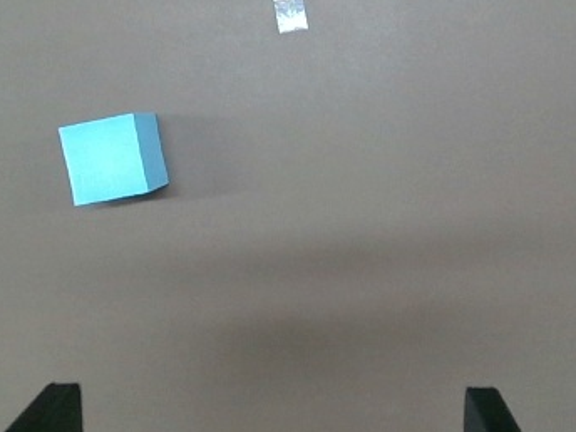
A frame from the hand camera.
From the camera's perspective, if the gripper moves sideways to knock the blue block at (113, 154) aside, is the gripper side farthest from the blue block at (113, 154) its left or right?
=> right
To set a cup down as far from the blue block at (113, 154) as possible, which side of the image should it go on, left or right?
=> right
